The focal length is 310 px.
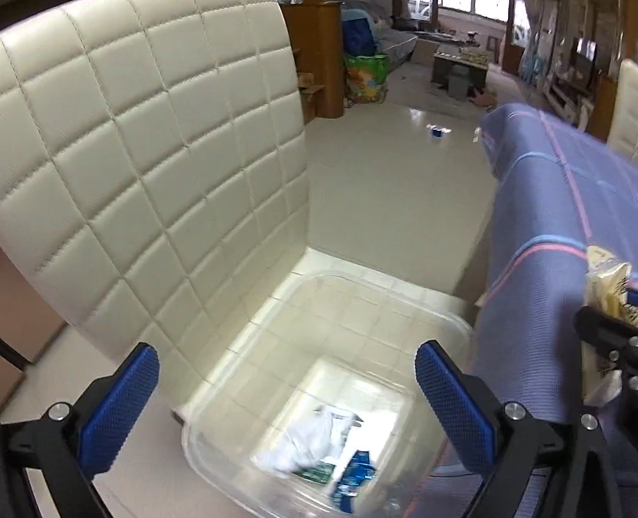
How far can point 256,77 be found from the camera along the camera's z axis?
315 mm

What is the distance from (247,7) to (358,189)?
1.332 meters

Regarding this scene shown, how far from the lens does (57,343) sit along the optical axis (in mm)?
929

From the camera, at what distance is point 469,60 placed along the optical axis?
2.471m

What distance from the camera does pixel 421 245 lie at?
1.296m

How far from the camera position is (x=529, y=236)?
22.3 cm

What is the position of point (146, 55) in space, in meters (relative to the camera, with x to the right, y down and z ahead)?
(-0.145, -0.180, 0.199)

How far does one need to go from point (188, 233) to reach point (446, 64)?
11.098ft

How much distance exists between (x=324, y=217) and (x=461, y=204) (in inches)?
28.75

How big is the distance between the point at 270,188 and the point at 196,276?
0.514 feet

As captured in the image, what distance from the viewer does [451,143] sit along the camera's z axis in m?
1.959

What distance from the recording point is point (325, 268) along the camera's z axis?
0.592m

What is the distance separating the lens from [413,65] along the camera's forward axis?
3.547m

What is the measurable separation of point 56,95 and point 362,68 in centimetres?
254.7

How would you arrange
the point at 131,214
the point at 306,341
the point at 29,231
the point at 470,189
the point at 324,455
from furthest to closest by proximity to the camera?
the point at 470,189 > the point at 306,341 > the point at 324,455 > the point at 131,214 > the point at 29,231

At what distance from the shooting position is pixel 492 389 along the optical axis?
17.4cm

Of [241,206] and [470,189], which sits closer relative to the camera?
[241,206]

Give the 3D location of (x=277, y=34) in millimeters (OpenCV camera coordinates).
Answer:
(-44, -277, 309)

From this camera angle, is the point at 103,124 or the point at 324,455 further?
the point at 324,455

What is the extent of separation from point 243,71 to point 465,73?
10.414 ft

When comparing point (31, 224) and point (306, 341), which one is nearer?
point (31, 224)

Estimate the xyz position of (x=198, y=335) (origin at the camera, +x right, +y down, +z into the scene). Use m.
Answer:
(-0.158, 0.103, 0.383)

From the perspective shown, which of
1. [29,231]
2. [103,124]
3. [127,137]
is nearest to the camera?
[29,231]
